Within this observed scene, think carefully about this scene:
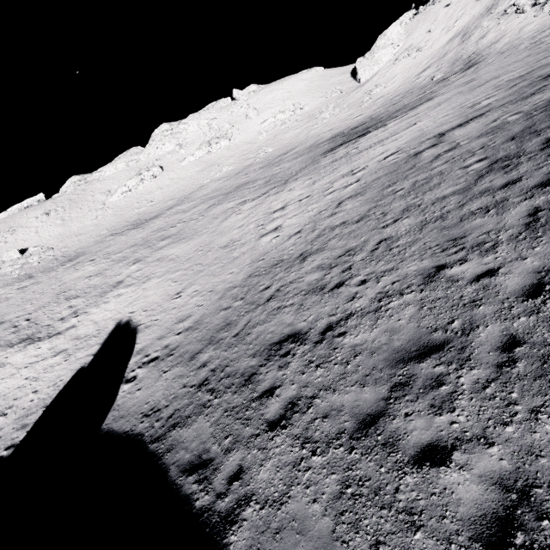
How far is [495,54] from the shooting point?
3084 cm

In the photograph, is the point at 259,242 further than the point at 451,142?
Yes

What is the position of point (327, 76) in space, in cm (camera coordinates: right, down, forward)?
(1229, -4608, 6397)

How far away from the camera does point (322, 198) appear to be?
17.6 metres

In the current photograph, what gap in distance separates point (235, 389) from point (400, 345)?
16.3 ft

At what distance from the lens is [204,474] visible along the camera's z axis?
6461mm

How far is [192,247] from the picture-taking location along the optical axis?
24109mm

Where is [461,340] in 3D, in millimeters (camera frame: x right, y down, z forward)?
(3648, 1283, 5367)

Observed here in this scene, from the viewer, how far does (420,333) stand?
607 centimetres

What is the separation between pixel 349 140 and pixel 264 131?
33.2 meters

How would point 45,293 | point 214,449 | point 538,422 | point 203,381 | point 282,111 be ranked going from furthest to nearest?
point 282,111 > point 45,293 > point 203,381 > point 214,449 > point 538,422

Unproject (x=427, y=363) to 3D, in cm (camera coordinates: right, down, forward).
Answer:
(301, 175, 542)

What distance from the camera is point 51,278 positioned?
108ft

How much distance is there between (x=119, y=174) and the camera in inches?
2436

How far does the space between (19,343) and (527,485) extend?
29713 mm

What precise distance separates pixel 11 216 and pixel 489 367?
251 feet

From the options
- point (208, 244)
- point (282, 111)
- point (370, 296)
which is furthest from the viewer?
point (282, 111)

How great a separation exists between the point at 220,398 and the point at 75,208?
60.3m

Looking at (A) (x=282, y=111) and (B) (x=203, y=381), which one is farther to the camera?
(A) (x=282, y=111)

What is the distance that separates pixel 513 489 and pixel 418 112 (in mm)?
26953

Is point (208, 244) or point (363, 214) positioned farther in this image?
point (208, 244)

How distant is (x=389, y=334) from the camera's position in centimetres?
657

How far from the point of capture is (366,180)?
1584 cm
